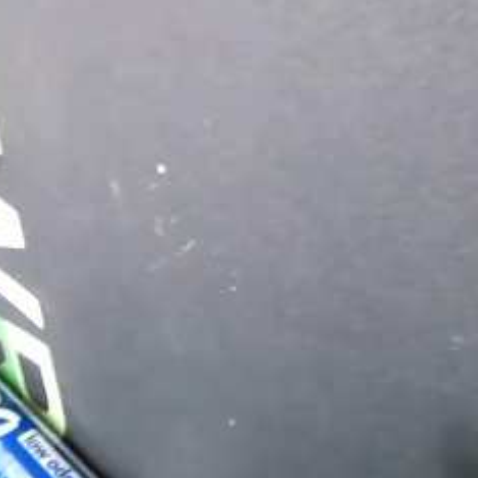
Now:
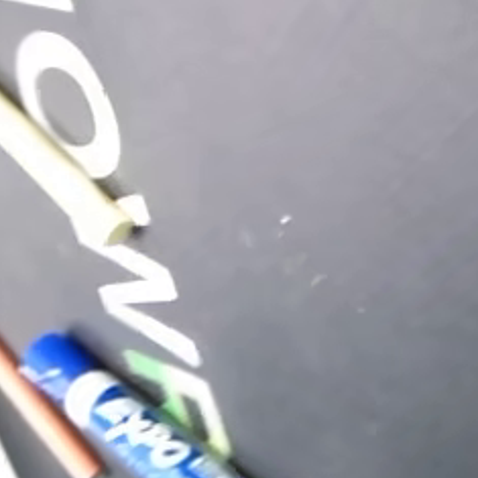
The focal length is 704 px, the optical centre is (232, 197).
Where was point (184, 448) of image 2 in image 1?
[13, 419]
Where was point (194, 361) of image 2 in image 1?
[38, 321]
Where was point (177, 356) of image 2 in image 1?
[22, 314]
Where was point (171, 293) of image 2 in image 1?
[19, 240]
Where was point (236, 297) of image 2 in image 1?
[92, 256]
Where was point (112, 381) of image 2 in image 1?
out of view
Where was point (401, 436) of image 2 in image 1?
[257, 439]
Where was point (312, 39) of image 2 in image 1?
out of view
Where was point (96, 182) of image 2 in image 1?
out of view
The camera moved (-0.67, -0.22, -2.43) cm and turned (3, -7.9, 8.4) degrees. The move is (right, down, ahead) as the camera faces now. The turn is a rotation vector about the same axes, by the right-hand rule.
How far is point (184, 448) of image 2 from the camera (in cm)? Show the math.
In image 1: (13, 419)
Lens distortion: small
Corrected for the turn = (13, 419) rotated by (-3, 7.9, -8.4) degrees = (149, 475)
Parallax in x = 149 - 184 = -35 px
Pixels from centre = 149 - 232 = -83 px
Depth = (focal length * move right - pixels from centre * move ahead) / parallax = (704 * (-0.67) - (-83) * (-2.43)) / (-35) = (-471.68 - 201.69) / (-35) = -673.37 / (-35) = 19.2 cm
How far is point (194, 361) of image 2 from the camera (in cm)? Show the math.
In image 1: (38, 321)
Lens distortion: small
Corrected for the turn = (38, 321) rotated by (-3, 7.9, -8.4) degrees = (160, 375)
Parallax in x = 160 - 194 = -34 px
Pixels from centre = 160 - 232 = -72 px
Depth = (focal length * move right - pixels from centre * move ahead) / parallax = (704 * (-0.67) - (-72) * (-2.43)) / (-34) = (-471.68 - 174.96) / (-34) = -646.64 / (-34) = 19.0 cm
